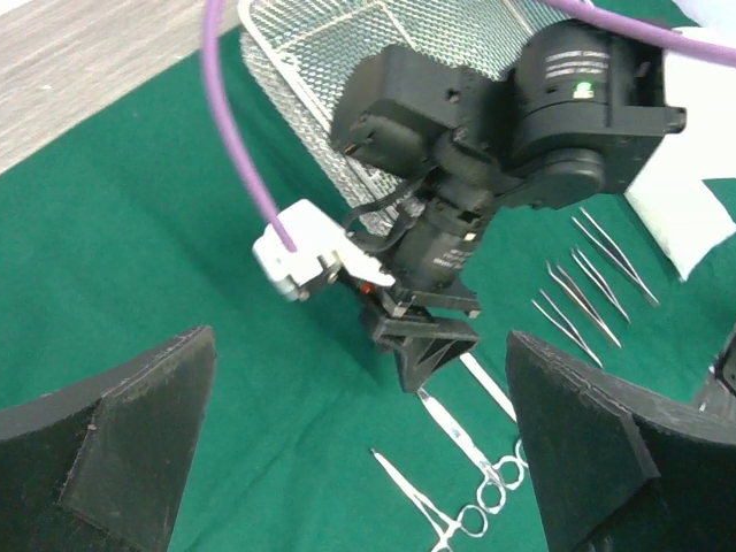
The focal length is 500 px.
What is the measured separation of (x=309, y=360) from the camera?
416 millimetres

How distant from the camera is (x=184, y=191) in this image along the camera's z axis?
41.7 cm

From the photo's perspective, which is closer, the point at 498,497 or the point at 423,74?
the point at 423,74

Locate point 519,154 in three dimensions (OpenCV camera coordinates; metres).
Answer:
(0.074, -0.059, 0.244)

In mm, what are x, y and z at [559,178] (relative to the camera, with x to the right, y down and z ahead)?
(91, -46, 237)

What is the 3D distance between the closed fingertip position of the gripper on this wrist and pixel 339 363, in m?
0.281

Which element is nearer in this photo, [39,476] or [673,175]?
[39,476]

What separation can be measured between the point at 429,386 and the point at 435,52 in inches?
13.66

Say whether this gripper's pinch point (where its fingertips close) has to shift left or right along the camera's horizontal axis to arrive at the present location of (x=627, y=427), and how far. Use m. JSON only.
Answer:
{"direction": "right", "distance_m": 0.045}

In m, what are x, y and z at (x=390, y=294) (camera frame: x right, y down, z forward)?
(0.014, 0.012, 0.310)

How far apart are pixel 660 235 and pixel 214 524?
0.537m

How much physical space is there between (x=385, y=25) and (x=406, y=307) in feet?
1.141

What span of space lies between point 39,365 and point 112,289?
7.2 centimetres

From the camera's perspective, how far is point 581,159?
0.757ft

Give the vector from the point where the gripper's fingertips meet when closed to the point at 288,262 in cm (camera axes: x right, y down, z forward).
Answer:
(-4.2, -2.6, 13.2)

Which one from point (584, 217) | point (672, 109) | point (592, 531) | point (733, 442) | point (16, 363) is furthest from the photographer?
point (584, 217)

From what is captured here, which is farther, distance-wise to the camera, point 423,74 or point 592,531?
point 423,74

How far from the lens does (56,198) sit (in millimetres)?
386

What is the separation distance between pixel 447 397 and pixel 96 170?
354 millimetres

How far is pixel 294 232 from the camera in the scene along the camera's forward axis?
0.289m

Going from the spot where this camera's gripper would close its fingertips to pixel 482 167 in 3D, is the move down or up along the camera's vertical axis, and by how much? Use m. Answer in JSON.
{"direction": "up", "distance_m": 0.078}

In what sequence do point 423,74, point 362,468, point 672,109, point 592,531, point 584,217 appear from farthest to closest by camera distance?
point 584,217 → point 362,468 → point 423,74 → point 672,109 → point 592,531

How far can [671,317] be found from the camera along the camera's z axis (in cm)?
54.6

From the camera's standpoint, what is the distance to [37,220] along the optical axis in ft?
1.240

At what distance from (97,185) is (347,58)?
262 mm

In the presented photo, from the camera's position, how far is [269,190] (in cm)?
44.0

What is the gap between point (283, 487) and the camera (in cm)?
38.7
